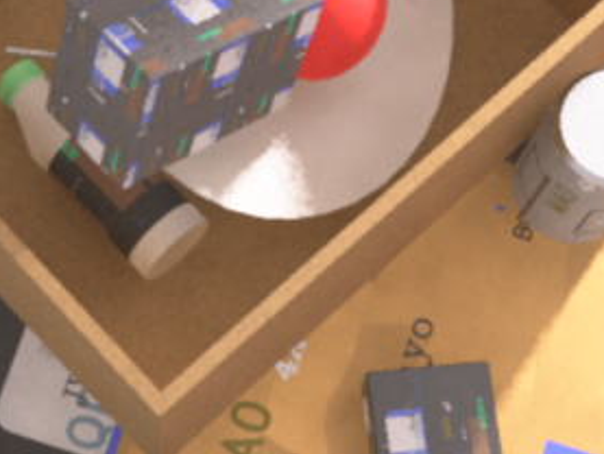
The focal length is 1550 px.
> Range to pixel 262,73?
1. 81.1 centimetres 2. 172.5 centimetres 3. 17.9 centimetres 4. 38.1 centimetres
1
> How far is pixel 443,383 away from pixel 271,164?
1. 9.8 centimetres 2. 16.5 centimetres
2
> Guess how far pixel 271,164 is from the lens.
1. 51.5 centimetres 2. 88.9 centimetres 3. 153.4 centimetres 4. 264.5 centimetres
2
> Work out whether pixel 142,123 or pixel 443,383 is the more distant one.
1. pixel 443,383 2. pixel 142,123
1
